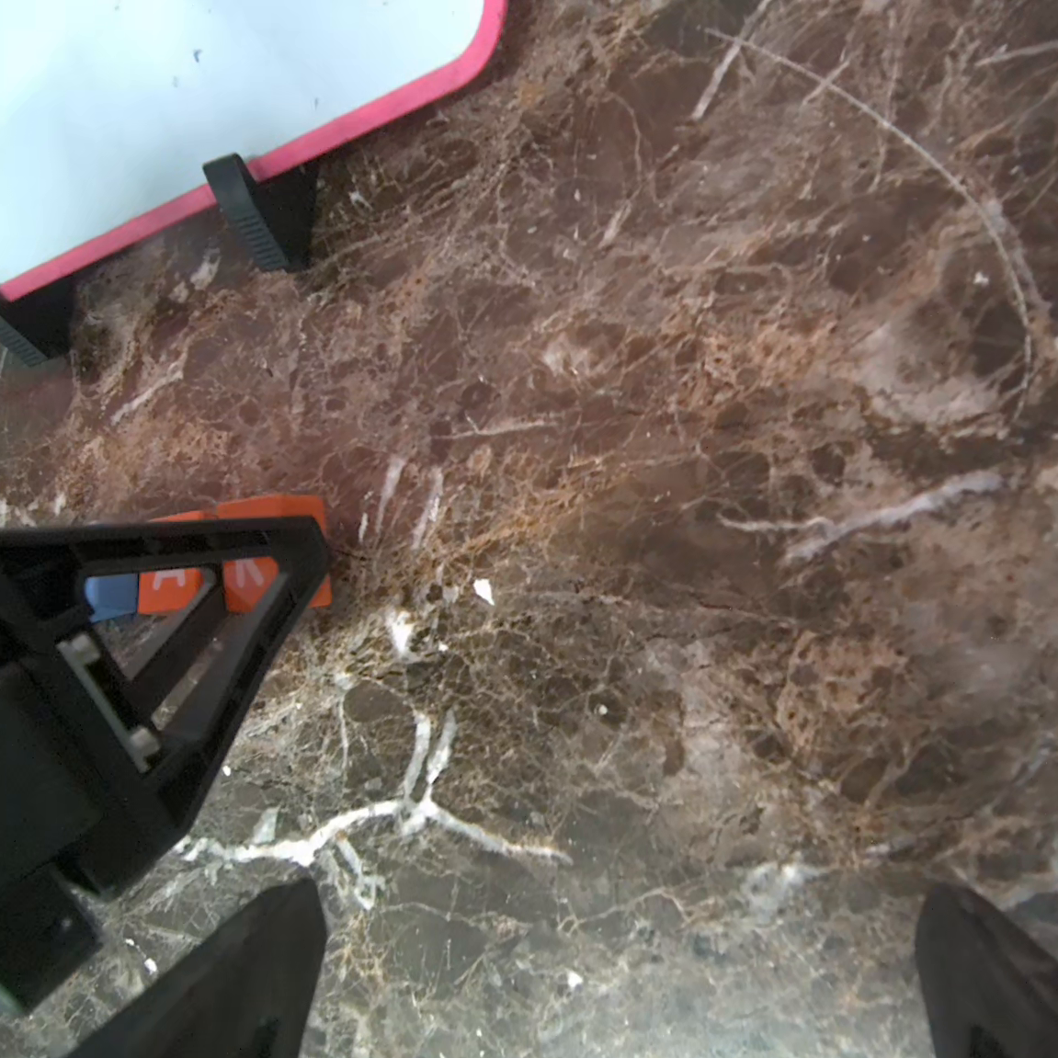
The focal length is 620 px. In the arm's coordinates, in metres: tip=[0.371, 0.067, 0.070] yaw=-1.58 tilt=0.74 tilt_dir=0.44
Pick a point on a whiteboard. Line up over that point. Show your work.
Whiteboard: pixel (14, 128)
Where the gripper would land: (706, 843)
Error right in the image ≈ -0.208 m
Error up in the image ≈ 0.199 m
Image right, in the arm's axes = (cos(yaw), sin(yaw)) = (cos(-1.58), sin(-1.58)) = (-0.009, -1.000)
Image up, in the arm's axes = (-sin(yaw), cos(yaw)) = (1.000, -0.009)
Move = error right × image right + error up × image up = -0.208 × (-0.009, -1.000) + 0.199 × (1.000, -0.009) = (0.201, 0.206) m
Goal = tip + move = (0.371, 0.067) + (0.201, 0.206) = (0.572, 0.273) m
Distance to move = √(0.201² + 0.206²) = 0.288 m
Lined up to begin with (within 0.02 m)? 0.288 ≥ 0.02, so no
